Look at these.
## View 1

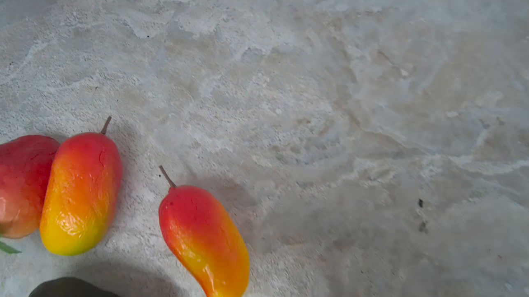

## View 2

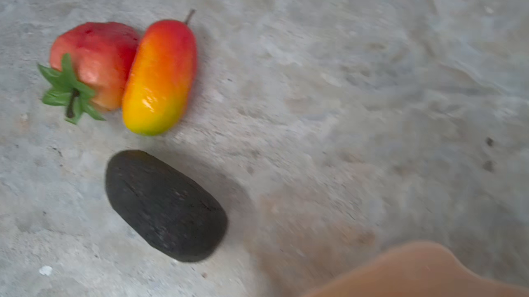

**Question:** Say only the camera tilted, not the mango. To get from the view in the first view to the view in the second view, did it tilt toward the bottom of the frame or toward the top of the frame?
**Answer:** Toward the bottom of the frame.

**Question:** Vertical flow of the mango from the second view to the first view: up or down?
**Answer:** Down.

